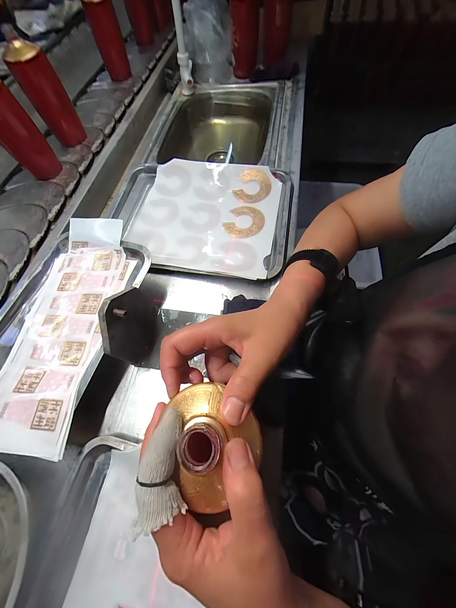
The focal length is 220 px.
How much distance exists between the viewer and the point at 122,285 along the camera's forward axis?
0.36 metres

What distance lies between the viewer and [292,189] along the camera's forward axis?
490 millimetres

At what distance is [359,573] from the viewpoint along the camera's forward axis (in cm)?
19.2

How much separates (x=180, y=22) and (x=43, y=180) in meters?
0.51

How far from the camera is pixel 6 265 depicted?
42.1cm

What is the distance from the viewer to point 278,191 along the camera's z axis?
19.64 inches

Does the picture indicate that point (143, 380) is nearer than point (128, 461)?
No

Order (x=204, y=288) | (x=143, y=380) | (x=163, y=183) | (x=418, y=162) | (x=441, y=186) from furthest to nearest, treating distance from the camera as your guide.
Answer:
(x=163, y=183) → (x=204, y=288) → (x=143, y=380) → (x=418, y=162) → (x=441, y=186)

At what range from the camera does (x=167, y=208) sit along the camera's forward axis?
50.1 centimetres

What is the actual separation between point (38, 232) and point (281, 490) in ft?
2.24

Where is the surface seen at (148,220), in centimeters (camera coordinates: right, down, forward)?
(-17.8, -18.3, 48.1)

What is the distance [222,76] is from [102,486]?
1059 millimetres

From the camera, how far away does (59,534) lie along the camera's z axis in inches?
10.25

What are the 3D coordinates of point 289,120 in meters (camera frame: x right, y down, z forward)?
(0.167, -0.510, 0.620)

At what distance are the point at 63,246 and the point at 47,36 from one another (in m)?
1.10

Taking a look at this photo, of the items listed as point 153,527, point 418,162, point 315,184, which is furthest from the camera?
point 315,184

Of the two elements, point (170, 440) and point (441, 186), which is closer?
point (170, 440)

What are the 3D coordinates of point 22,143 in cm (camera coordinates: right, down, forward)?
(-44.4, -34.6, 45.4)

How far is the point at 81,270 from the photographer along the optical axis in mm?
379

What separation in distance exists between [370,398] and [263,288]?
0.720 feet

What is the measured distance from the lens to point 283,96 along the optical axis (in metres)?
0.67

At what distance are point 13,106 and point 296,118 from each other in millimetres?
659

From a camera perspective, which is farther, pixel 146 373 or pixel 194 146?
pixel 194 146
